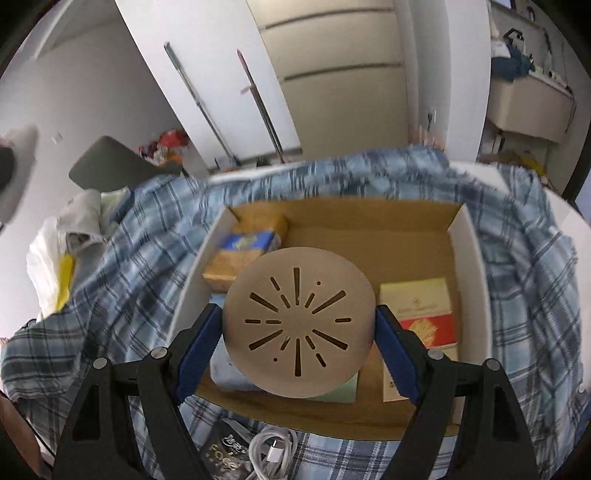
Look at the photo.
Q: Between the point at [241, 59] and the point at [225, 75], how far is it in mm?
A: Around 399 mm, point to point.
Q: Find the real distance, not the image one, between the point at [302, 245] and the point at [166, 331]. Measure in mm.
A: About 178 mm apart.
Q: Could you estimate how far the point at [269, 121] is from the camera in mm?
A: Maybe 1088 mm.
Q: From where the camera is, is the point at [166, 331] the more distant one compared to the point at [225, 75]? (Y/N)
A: N
